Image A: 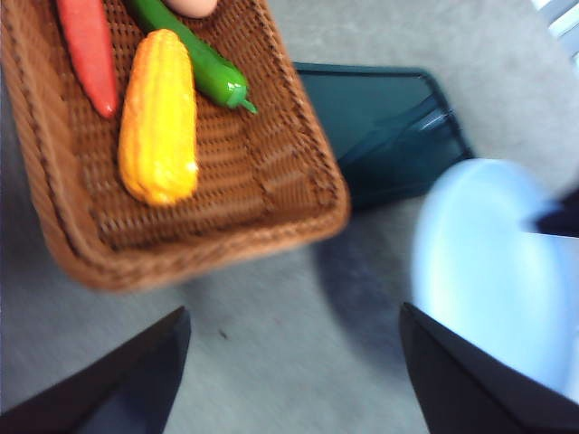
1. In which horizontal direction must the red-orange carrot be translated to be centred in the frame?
right
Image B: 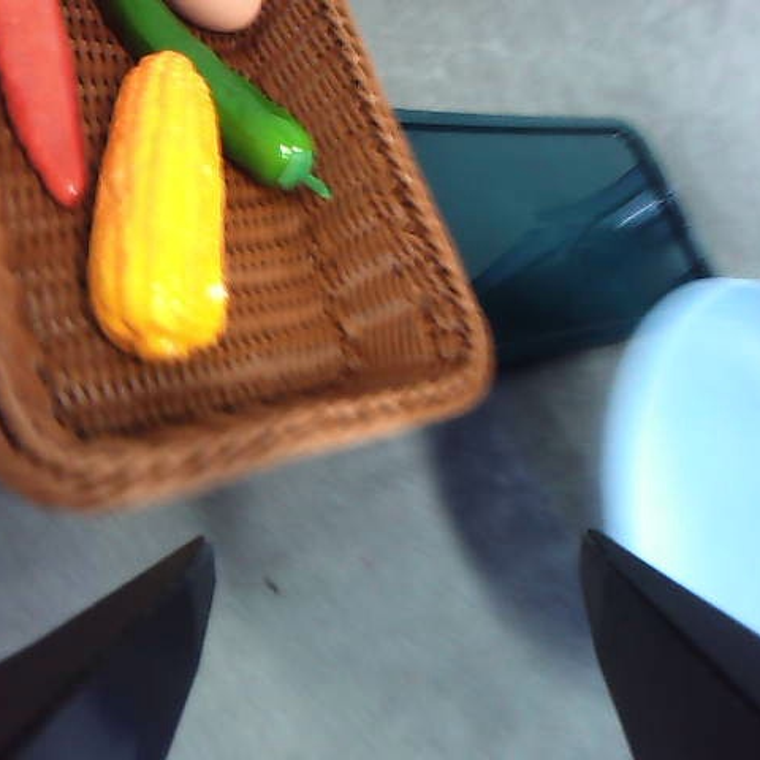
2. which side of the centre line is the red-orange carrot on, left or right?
left
